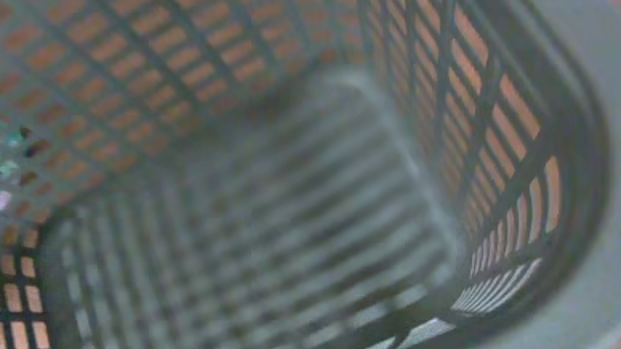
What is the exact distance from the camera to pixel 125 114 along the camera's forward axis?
435mm

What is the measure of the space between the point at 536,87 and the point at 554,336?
78mm

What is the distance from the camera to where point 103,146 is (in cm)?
45.2

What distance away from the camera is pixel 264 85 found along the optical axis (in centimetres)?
47.1

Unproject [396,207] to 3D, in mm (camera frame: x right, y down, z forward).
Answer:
(66, 26, 419)

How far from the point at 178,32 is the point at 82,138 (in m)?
0.14

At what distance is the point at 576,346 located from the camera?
0.434ft

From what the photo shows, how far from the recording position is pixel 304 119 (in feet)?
1.51

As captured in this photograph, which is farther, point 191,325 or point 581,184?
point 191,325

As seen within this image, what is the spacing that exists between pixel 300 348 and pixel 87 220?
0.805 ft

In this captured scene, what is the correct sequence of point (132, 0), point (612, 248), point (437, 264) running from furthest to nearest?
point (437, 264) > point (132, 0) > point (612, 248)

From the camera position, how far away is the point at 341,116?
452 millimetres

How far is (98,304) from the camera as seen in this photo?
0.46 m

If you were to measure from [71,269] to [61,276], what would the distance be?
0.01 m

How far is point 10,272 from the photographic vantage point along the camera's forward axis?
44.0cm

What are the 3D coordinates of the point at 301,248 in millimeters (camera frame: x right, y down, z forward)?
(-8, 61, 428)

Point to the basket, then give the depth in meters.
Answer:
(268, 245), 0.436 meters

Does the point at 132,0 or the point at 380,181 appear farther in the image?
the point at 380,181
